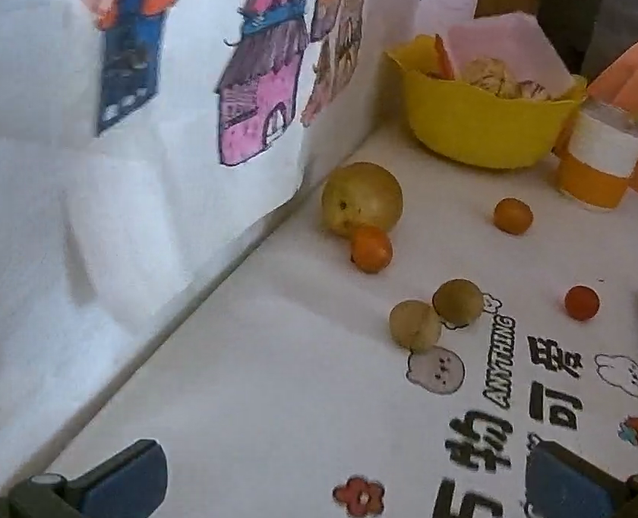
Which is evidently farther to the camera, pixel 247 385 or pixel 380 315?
pixel 380 315

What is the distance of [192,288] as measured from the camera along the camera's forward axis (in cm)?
29.7

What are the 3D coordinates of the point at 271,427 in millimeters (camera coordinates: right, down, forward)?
(-21, 74, 238)

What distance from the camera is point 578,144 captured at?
0.528 metres

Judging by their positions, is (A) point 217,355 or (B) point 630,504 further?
(A) point 217,355

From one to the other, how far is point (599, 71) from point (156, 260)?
0.817 meters

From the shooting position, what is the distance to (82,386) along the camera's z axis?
0.718ft

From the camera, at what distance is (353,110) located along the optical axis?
1.612 feet

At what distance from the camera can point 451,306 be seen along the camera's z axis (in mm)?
322

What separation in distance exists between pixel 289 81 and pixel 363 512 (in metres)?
0.221

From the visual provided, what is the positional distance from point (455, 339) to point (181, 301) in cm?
15.5

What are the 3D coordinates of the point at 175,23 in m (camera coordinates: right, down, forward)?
(-0.055, -0.090, 0.197)

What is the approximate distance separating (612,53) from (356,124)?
0.529 metres

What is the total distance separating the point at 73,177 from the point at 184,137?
6.5 centimetres

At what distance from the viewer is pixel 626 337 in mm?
349

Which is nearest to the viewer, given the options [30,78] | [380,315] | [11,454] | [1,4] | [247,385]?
[1,4]

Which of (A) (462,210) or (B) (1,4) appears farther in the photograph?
(A) (462,210)

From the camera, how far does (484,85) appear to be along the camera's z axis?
0.477m

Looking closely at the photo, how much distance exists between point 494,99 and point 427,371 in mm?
295

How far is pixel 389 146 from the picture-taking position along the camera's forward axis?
0.571 metres

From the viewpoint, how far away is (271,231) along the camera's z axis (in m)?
0.383

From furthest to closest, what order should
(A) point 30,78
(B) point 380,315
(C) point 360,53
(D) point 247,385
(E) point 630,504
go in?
1. (C) point 360,53
2. (B) point 380,315
3. (D) point 247,385
4. (A) point 30,78
5. (E) point 630,504

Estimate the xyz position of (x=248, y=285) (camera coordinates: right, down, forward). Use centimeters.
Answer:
(-4.1, 1.5, 32.5)
